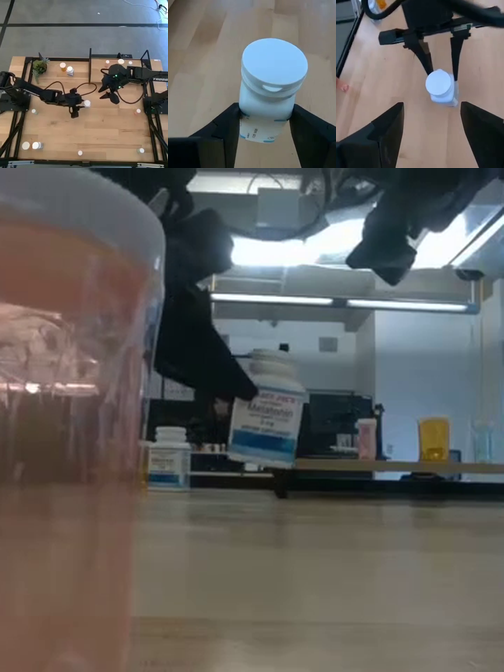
farther target (the held bottle at (441,87), pixel (497,89)): pixel (497,89)
depth of pixel (396,140): 3.2 in
pixel (447,13) vs pixel (400,73) nearer camera: pixel (447,13)
distance pixel (452,97) to the held bottle at (441,87): 1.1 in
3D dist pixel (447,13) to pixel (339,138): 14.5 in
pixel (339,138) depth estimate: 14.4 in
pixel (452,97) z-depth: 9.1 in
